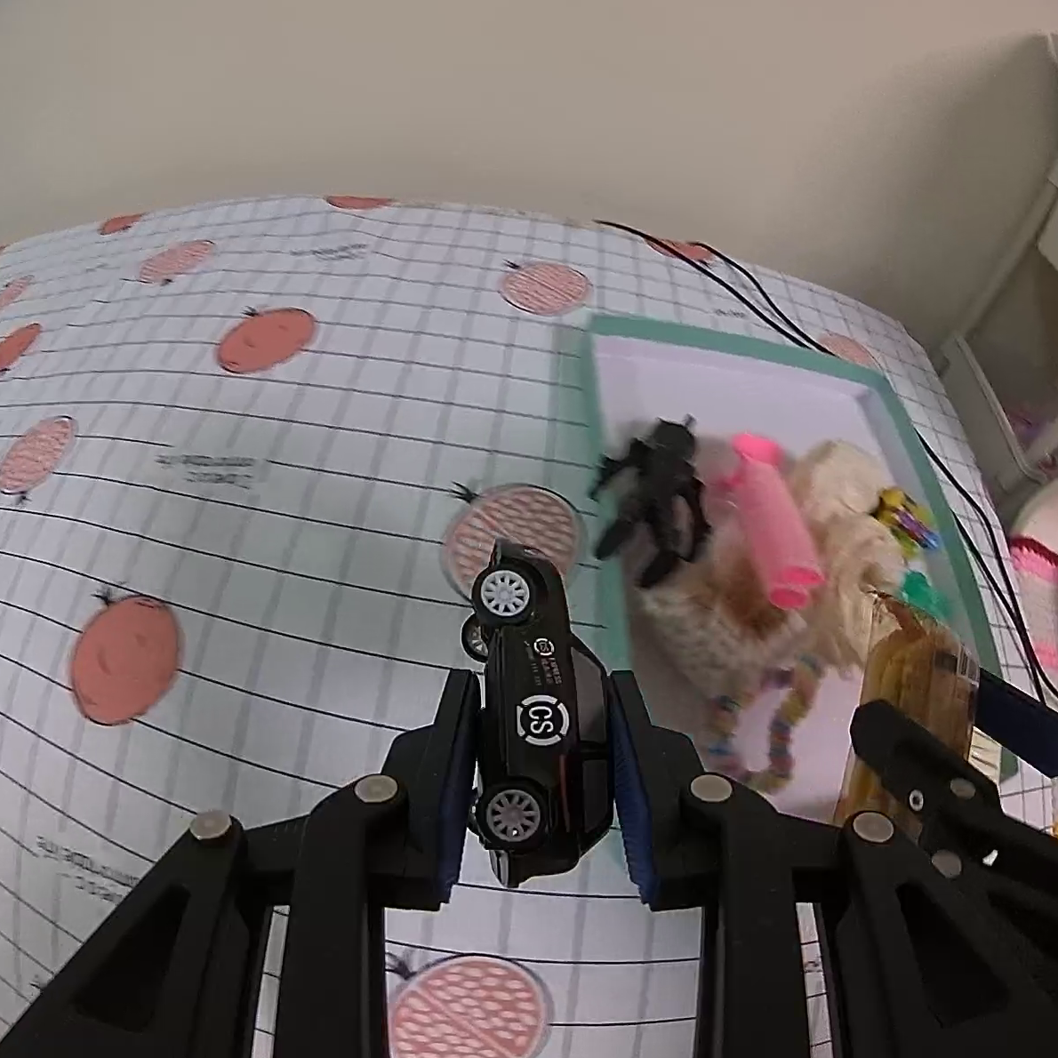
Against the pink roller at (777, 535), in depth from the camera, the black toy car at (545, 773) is closer.
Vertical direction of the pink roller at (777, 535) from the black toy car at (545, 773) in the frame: up
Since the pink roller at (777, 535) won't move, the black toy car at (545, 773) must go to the right in the image to meet it.
